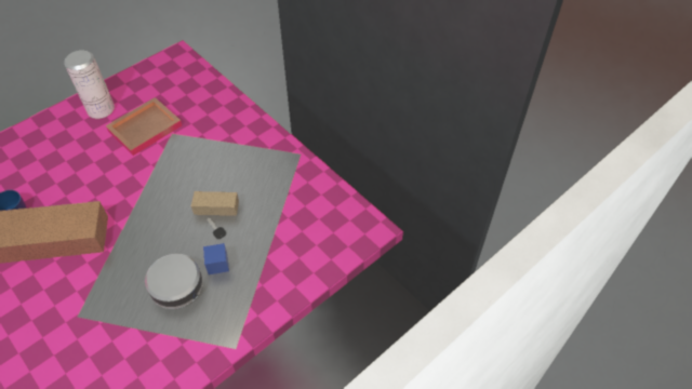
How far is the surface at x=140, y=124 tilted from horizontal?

~0 degrees

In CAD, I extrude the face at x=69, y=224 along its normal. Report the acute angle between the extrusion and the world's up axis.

~0 degrees

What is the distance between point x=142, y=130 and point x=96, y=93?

~10.7 centimetres

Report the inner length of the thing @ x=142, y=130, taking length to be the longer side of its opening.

~9.6 centimetres

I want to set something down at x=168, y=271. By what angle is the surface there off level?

~0 degrees

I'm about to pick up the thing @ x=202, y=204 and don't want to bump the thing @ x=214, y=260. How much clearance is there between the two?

~7.8 centimetres

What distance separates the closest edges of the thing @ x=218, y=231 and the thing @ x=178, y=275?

~6.3 centimetres

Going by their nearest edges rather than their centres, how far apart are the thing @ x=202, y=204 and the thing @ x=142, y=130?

~17.0 centimetres

